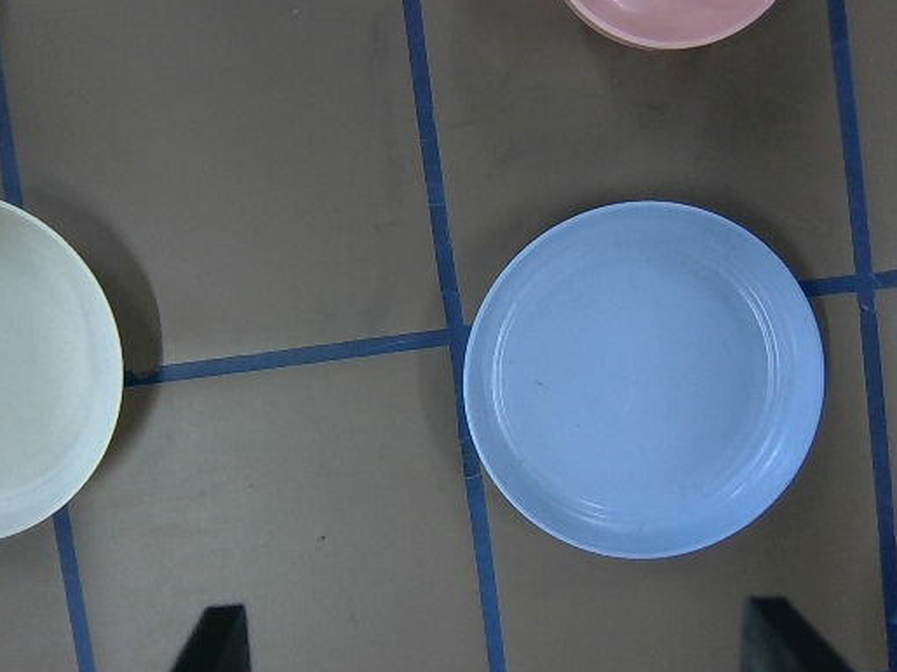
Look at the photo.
| the white plate seen at 645,366 left-right relation to gripper | right |
| the white plate seen at 645,366 forward distance from tips along the tool axis | 12.3 inches |
